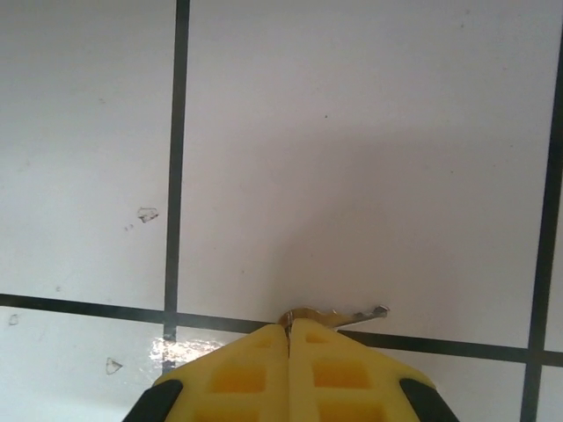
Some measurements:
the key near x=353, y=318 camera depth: 3.7 in
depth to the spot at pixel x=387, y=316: 3.7 in
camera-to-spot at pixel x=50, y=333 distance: 4.2 in
